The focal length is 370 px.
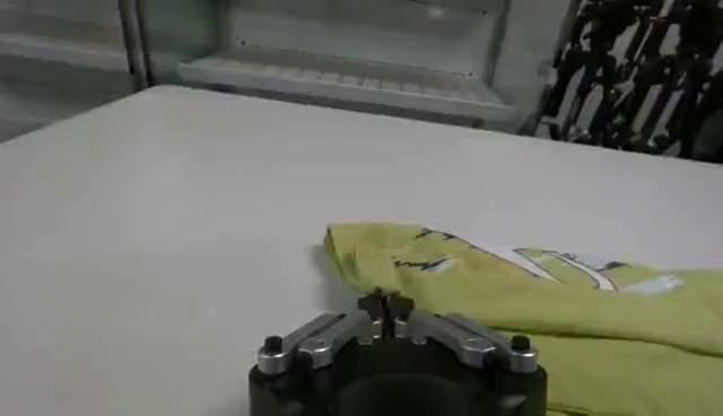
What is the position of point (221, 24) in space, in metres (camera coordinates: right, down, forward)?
(-0.470, -0.629, 1.237)

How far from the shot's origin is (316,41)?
1.265m

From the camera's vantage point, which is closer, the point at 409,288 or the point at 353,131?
the point at 409,288

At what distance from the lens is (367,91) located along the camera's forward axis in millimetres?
979

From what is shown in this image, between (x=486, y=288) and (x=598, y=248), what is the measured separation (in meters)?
0.144

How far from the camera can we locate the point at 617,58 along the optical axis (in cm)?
99.4

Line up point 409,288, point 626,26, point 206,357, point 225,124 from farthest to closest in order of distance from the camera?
point 626,26 > point 225,124 > point 409,288 > point 206,357

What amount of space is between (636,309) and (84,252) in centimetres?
36.3

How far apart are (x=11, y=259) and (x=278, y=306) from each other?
0.167 m

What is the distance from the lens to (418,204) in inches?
13.73

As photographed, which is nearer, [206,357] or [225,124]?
[206,357]

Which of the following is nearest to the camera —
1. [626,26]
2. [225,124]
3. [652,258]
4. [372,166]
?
[652,258]

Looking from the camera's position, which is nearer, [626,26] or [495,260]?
[495,260]

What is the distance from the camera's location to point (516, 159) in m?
0.483

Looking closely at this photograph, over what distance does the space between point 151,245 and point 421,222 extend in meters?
0.207

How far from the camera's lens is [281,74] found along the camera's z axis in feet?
3.337

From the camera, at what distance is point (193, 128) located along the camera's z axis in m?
0.447

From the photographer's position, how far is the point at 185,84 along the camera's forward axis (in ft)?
3.449

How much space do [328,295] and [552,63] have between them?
33.77 inches

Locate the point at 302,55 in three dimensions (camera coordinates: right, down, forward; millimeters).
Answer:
(-200, -518, 1230)

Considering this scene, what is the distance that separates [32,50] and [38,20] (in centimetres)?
34.5

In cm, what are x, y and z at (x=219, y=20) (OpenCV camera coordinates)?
(-47.5, -63.7, 123.0)

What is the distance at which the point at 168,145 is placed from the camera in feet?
1.303
